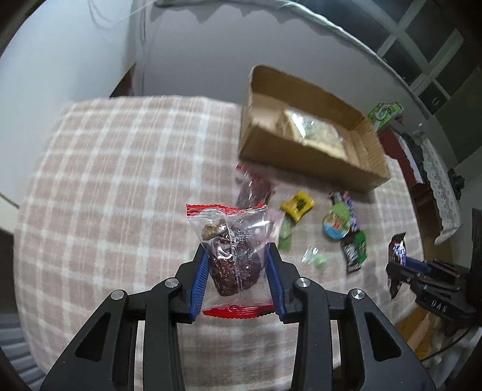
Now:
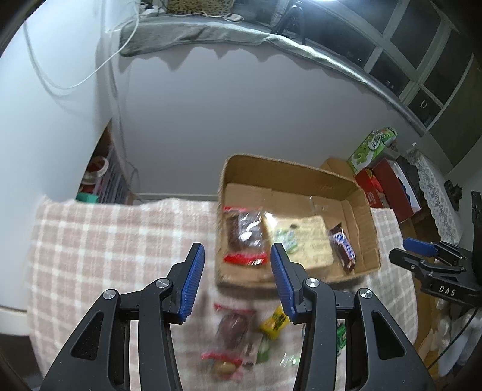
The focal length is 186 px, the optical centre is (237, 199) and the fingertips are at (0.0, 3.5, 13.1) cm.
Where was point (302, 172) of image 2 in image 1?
[314, 91]
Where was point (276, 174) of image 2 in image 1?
[293, 89]
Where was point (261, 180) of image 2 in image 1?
[280, 92]
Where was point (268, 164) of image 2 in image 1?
[286, 78]
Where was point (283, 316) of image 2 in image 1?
[303, 201]
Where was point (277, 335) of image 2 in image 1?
[299, 219]
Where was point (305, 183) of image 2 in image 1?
[317, 103]
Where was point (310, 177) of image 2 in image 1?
[321, 98]
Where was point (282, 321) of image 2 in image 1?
[303, 205]
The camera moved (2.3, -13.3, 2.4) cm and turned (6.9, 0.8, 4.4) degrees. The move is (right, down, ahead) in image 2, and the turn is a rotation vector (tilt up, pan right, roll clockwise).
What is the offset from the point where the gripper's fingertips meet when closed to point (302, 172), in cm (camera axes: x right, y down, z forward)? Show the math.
Match in image 1: (314, 91)
Lens distortion: too large to triangulate
Estimated depth: about 28.2 cm
Right of the camera: about 10.3 cm
Down from the camera: about -4.4 cm
From the fingertips = (right, down, depth) - fingertips = (10.3, -4.4, 28.2) - (0.0, 3.5, 13.1) = (10.3, -7.9, 15.1) cm
If I closed now, would that point be between the fingertips? no
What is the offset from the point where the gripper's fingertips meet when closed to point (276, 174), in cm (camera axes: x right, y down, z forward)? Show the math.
Match in image 1: (293, 89)
Lens distortion: too large to triangulate
Estimated depth: about 28.3 cm
Right of the camera: about 6.0 cm
Down from the camera: about -4.0 cm
From the fingertips = (right, down, depth) - fingertips = (6.0, -4.0, 28.3) - (0.0, 3.5, 13.1) = (6.0, -7.5, 15.2) cm
If I closed now, would that point be between the fingertips? no
